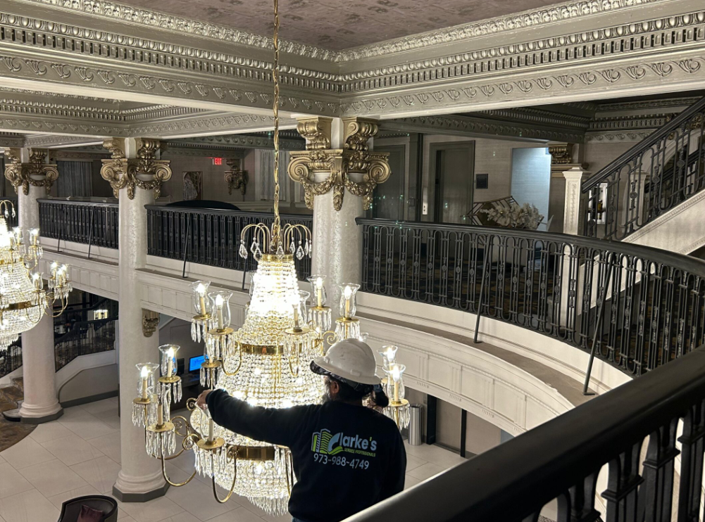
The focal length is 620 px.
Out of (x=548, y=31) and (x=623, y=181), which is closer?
(x=548, y=31)

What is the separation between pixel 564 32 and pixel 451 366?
3.13 m

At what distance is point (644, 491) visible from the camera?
1161 millimetres

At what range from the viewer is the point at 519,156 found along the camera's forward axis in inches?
455

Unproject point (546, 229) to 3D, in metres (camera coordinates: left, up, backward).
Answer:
(-3.54, 0.57, -11.35)

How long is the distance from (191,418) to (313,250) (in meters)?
3.82

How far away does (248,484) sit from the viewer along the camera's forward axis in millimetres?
3094

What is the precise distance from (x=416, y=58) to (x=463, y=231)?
5.29ft

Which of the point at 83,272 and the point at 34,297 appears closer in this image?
the point at 34,297

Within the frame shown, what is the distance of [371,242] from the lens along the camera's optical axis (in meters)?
7.77

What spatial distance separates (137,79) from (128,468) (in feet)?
25.6

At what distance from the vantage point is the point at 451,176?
12.4 m

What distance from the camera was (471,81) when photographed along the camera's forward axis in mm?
5087

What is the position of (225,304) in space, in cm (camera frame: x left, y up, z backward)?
(67, -23, -319)

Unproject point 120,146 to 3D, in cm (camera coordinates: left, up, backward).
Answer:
(365, 180, -953)

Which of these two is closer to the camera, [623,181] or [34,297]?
[34,297]

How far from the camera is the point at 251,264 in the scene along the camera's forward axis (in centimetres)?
869

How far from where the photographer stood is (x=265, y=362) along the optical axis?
302cm

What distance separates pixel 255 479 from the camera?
3085mm

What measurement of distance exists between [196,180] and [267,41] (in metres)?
13.7

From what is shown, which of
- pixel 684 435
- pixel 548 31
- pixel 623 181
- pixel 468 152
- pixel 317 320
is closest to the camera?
pixel 684 435

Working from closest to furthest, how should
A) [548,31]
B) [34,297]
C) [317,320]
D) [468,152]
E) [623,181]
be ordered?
[317,320]
[548,31]
[34,297]
[623,181]
[468,152]

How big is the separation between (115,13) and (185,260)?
5.50 m
